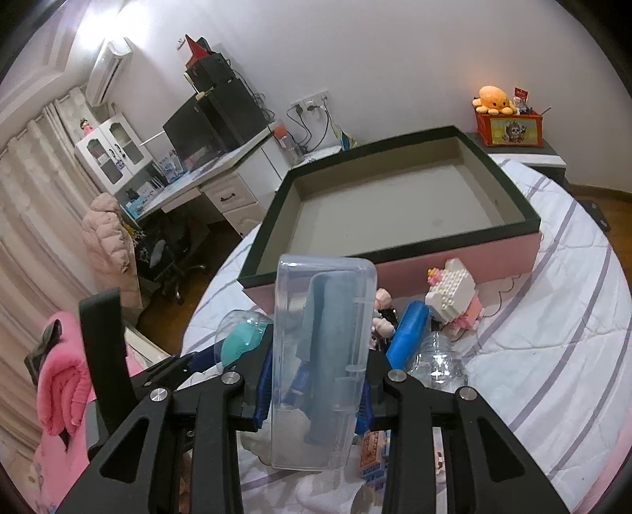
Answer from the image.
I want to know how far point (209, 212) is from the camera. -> Approximately 228.7 cm.
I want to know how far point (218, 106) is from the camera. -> Approximately 96.1 cm.
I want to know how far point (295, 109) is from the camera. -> Approximately 117.4 cm.
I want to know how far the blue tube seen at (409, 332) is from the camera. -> Approximately 15.0 cm.
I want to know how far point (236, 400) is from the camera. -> Approximately 7.1 cm.
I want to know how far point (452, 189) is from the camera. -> Approximately 25.8 cm.
